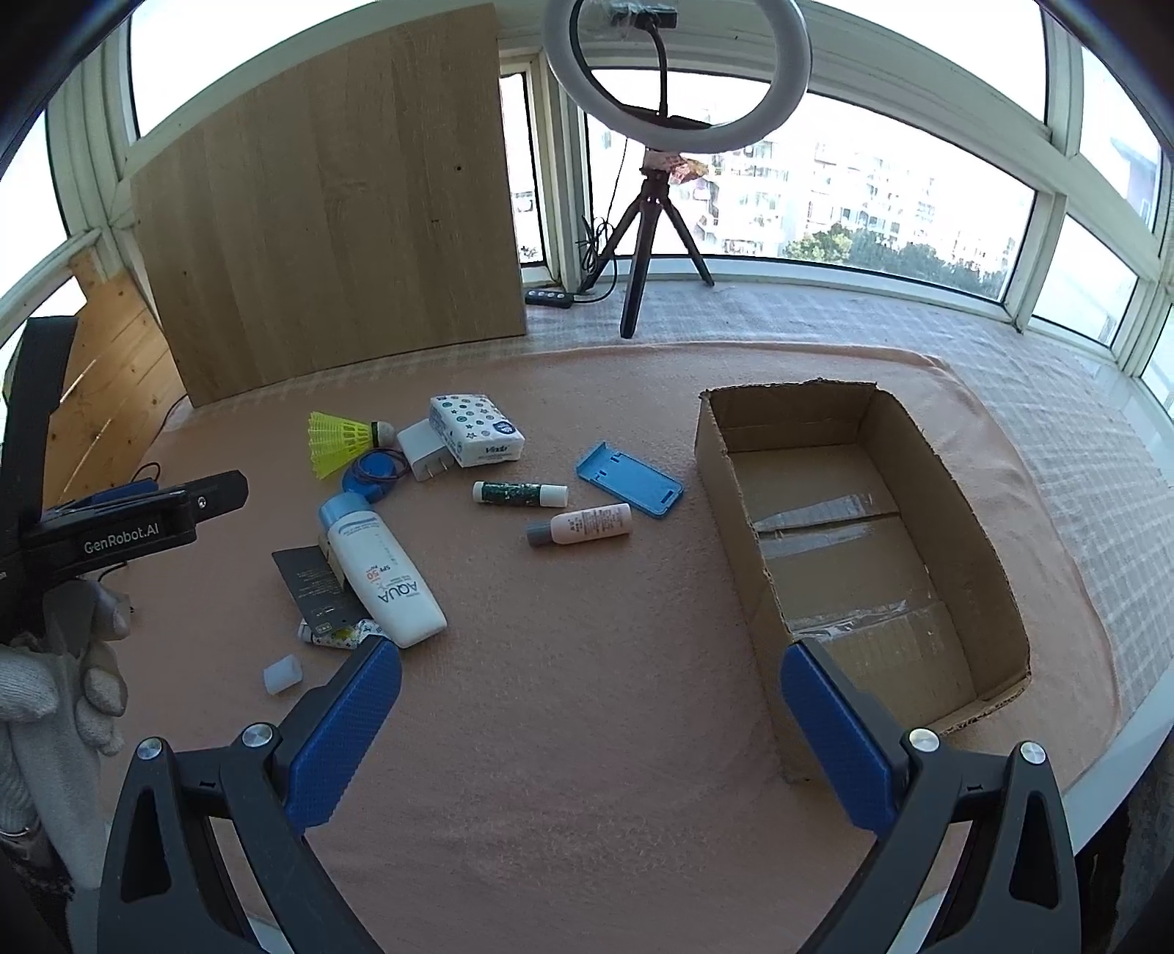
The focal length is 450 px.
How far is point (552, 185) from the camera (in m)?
0.445
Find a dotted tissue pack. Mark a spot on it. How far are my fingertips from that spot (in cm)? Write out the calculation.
Where the fingertips would meet: at (593, 633), depth: about 12.9 cm
Dotted tissue pack: at (478, 435), depth: about 33.1 cm
Ahead = object depth - fingertip depth = 33.1 - 12.9 = 20.2 cm
Right of the fingertips: about -8.4 cm
Down from the fingertips: about -9.2 cm
Total distance = sqrt(ahead^2 + right^2 + down^2) = sqrt(20.2^2 + (-8.4)^2 + (-9.2)^2) = 23.7 cm
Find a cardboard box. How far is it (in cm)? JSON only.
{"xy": [853, 541], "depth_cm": 29.2}
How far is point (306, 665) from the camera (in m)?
0.261
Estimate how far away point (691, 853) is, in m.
0.186
